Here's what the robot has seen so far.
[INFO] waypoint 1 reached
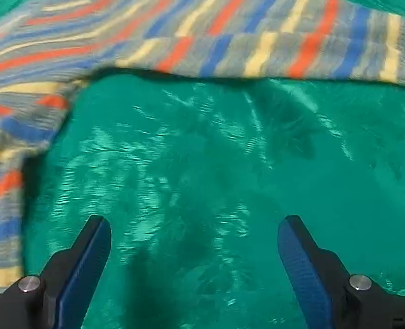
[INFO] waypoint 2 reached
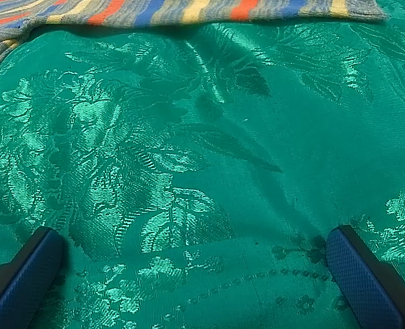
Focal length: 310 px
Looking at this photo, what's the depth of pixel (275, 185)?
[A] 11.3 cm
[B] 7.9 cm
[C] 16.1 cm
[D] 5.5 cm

[A] 11.3 cm

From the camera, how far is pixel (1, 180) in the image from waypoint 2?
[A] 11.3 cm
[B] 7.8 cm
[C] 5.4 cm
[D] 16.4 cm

[A] 11.3 cm

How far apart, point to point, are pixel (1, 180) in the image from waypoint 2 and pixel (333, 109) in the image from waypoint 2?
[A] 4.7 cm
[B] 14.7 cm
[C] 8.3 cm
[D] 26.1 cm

[B] 14.7 cm

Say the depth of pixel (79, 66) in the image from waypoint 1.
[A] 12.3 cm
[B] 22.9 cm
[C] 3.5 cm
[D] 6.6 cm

[B] 22.9 cm

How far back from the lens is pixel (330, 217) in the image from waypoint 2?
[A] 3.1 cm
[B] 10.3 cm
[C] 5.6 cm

[B] 10.3 cm

